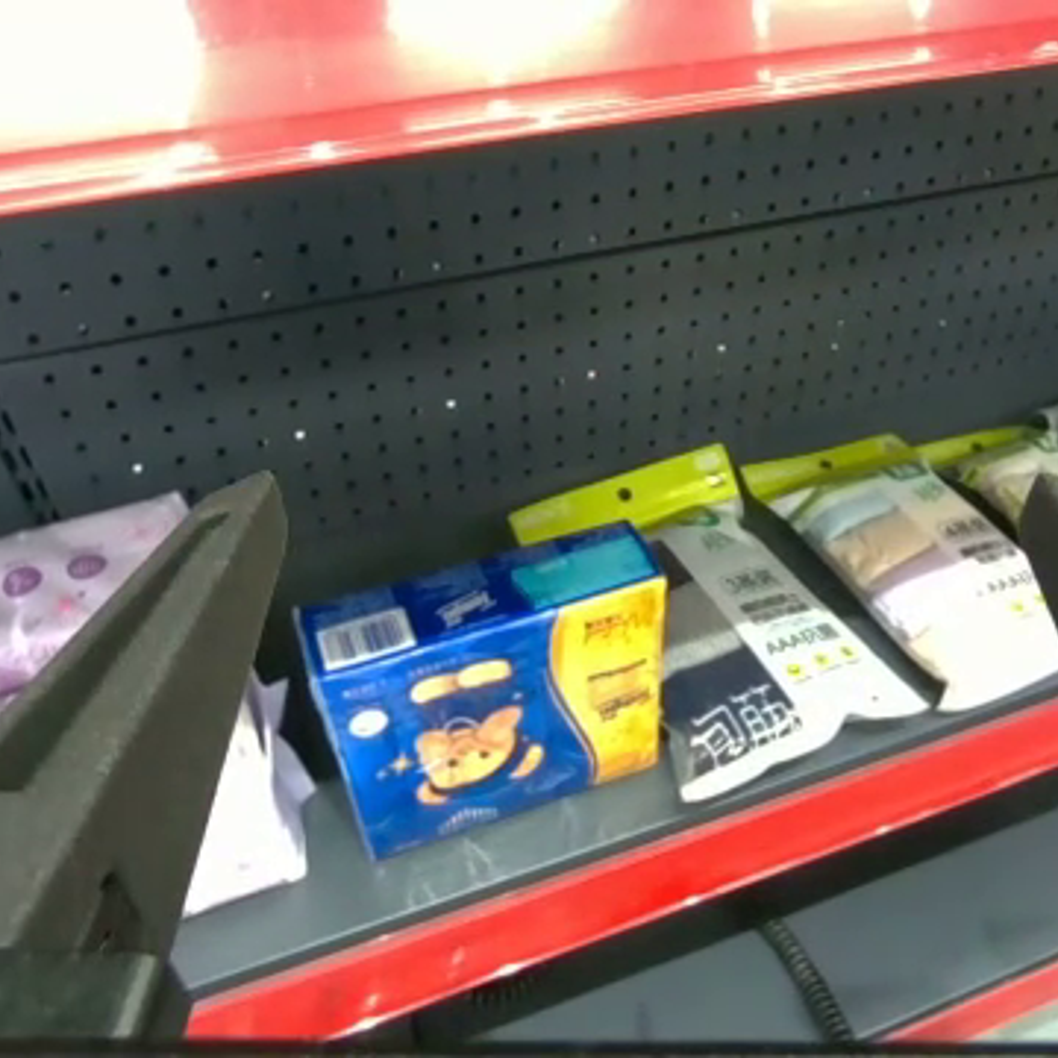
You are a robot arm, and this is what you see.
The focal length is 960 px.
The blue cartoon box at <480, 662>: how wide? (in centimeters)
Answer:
15.6 centimeters.
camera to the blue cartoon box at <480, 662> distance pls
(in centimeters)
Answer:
42.0 centimeters.
